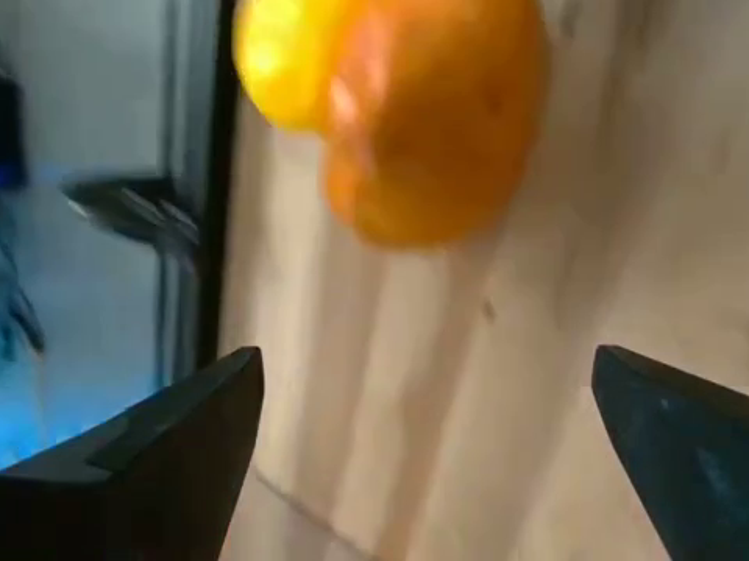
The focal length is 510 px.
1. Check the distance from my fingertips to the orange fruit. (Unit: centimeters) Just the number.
6.3
